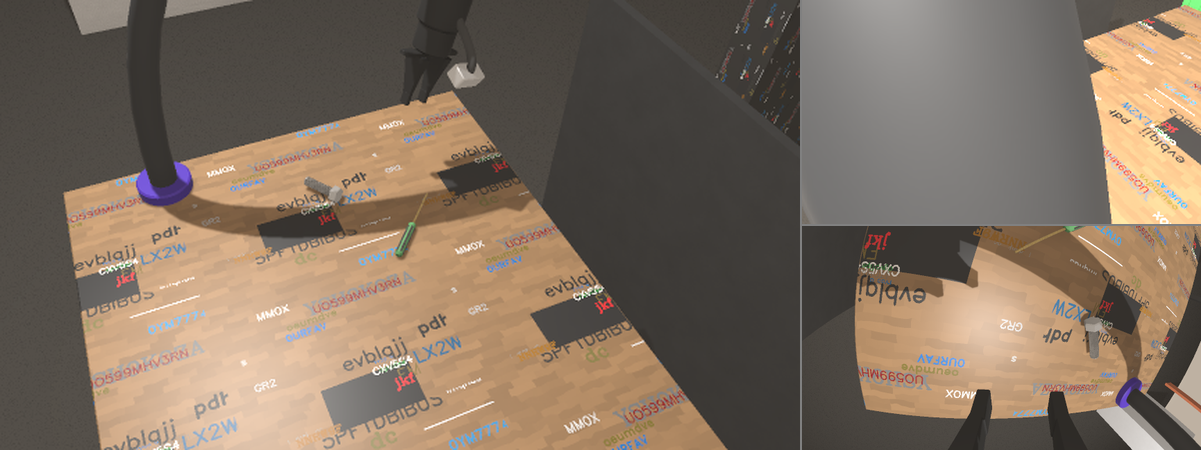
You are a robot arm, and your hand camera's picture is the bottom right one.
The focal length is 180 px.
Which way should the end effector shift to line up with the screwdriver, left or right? It's right for the screwdriver.
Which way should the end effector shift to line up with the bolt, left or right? It's right for the bolt.
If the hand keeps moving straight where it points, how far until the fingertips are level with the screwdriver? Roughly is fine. Approx. 6 in.
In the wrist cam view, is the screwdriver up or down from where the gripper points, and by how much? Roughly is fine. Looks like 5 in up.
